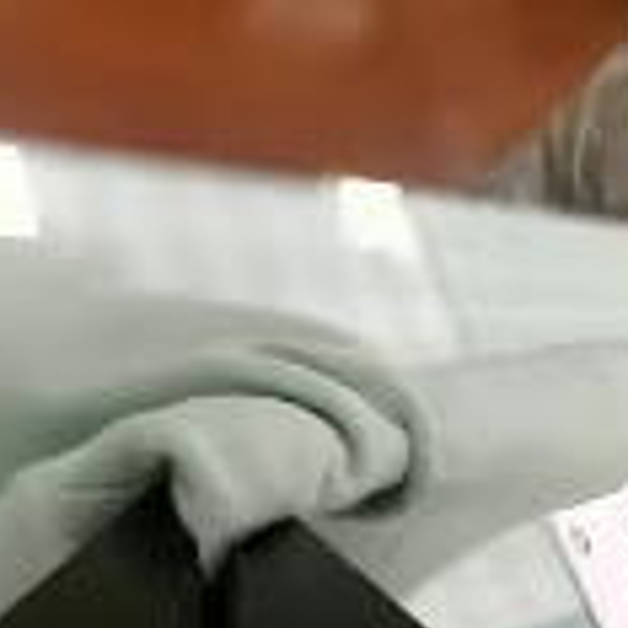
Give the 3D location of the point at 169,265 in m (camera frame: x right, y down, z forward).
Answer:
(-0.096, -0.032, 0.850)

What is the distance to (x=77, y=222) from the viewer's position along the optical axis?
0.803m

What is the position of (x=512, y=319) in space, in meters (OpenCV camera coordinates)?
(0.176, 0.005, 1.160)

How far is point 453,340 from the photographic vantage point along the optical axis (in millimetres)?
1068

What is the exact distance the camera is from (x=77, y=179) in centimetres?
82.4

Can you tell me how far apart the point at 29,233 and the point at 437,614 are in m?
0.365

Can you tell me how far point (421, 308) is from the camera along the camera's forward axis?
1.056 m

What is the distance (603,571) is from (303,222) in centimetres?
36.4

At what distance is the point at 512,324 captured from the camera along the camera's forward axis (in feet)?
3.792

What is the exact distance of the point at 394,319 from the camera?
101.8cm

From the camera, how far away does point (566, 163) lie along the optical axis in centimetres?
200.4

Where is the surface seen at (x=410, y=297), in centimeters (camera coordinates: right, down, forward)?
(7.8, -1.3, 105.2)

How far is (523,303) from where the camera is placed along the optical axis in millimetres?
1191

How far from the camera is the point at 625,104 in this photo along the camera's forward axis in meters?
1.955

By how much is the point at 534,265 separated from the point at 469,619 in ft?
1.496
